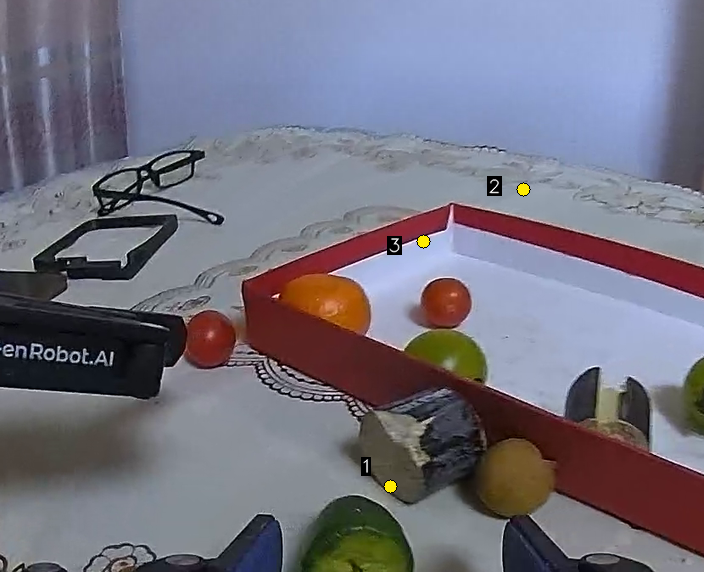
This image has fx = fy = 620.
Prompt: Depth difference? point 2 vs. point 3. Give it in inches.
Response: ~7.3 inches

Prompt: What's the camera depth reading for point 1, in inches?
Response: ~8.5 inches

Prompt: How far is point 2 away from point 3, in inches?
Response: ~9.0 inches

